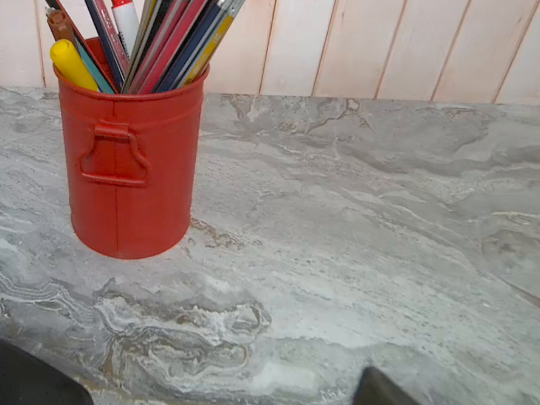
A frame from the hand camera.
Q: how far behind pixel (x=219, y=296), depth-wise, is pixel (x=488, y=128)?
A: 23.8 cm
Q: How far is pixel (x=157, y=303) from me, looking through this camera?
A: 24.7 cm
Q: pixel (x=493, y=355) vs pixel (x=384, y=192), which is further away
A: pixel (x=384, y=192)
